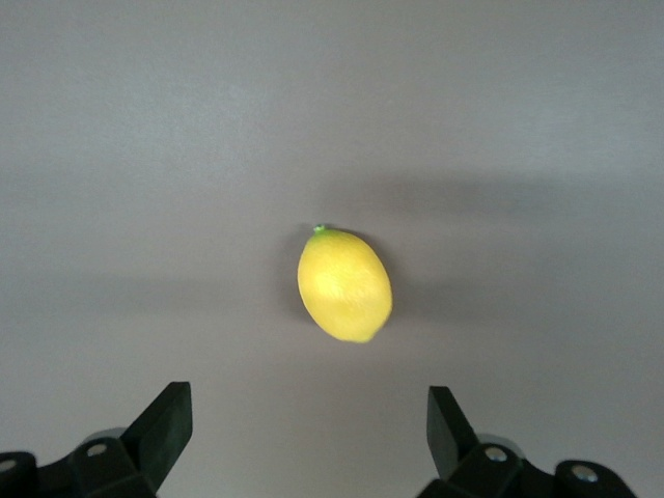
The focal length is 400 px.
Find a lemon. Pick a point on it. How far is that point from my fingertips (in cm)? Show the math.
Where the fingertips would meet: at (309, 405), depth: about 16.4 cm
Lemon: at (344, 285), depth: about 28.8 cm
Forward = object depth - fingertip depth = 28.8 - 16.4 = 12.4 cm
Right of the fingertips: about 1.7 cm
Down from the fingertips: about -3.9 cm
Straight-line distance = sqrt(forward^2 + right^2 + down^2) = sqrt(12.4^2 + 1.7^2 + (-3.9)^2) = 13.1 cm
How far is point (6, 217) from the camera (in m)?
0.327
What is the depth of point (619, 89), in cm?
31.8
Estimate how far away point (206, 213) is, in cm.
33.0
